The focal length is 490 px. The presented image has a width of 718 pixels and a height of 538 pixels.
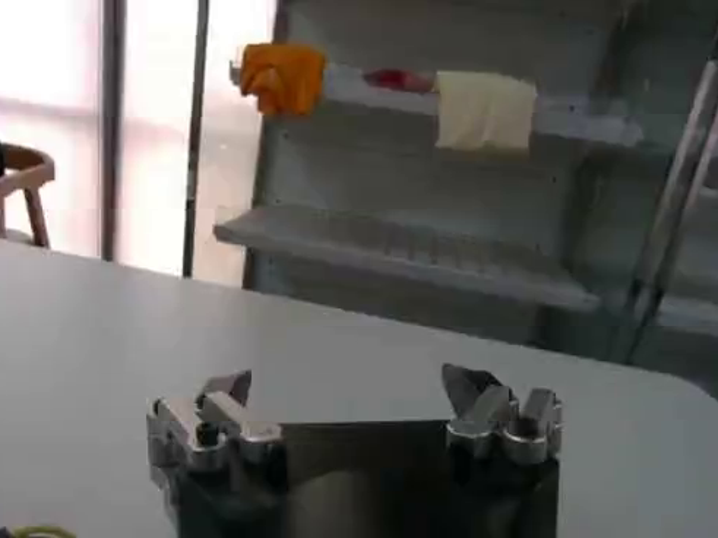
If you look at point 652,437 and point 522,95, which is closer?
point 652,437

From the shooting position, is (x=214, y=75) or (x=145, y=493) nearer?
(x=145, y=493)

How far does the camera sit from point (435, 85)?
1.141m

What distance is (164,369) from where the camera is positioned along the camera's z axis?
40.1cm

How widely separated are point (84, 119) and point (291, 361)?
1827 millimetres

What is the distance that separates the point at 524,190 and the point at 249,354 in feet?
3.804

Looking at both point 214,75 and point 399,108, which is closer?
point 399,108

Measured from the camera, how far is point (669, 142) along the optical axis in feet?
3.072

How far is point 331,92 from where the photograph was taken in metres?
1.078

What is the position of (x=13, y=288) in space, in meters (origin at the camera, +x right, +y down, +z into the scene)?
(-0.372, 0.021, 0.502)

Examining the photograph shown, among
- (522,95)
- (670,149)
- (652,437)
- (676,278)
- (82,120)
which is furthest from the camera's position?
(82,120)

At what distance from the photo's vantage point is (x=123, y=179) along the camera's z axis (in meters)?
1.840

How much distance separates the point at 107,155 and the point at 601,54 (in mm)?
1689

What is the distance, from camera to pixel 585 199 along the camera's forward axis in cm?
136.9

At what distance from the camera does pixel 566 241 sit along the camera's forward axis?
55.48 inches

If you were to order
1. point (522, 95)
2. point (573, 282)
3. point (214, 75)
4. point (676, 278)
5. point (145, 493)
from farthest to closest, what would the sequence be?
point (214, 75) > point (676, 278) > point (573, 282) > point (522, 95) > point (145, 493)

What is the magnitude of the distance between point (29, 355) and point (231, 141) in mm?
1435

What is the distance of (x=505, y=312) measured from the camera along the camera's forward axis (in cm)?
146.4

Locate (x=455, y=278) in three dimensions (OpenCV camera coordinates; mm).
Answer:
(219, 22, 1114)

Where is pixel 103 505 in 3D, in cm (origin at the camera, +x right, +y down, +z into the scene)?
(-14.1, 13.0, 25.7)

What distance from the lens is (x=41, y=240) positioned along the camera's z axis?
5.263 feet

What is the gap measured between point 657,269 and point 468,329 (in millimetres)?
616

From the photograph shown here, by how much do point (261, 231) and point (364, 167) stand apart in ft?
1.402
